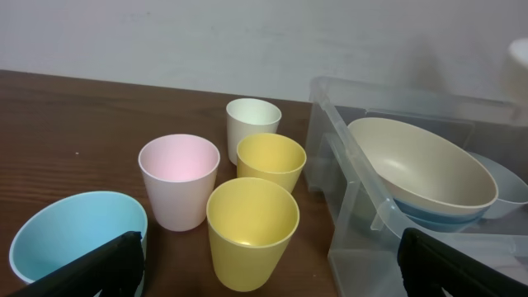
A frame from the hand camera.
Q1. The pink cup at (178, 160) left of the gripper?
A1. Yes.

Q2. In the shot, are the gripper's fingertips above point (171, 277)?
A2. Yes.

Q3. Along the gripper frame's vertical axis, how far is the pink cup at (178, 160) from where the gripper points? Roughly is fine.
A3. 7 centimetres down.

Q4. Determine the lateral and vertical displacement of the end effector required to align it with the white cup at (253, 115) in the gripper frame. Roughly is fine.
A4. 2 centimetres left, 5 centimetres down.

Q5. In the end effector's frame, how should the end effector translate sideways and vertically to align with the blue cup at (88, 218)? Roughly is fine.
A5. 14 centimetres left, 7 centimetres down.

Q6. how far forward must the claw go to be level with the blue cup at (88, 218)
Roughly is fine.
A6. 9 centimetres.

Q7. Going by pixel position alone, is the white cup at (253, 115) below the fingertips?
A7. No.

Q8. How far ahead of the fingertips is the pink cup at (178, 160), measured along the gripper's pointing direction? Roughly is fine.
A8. 19 centimetres.

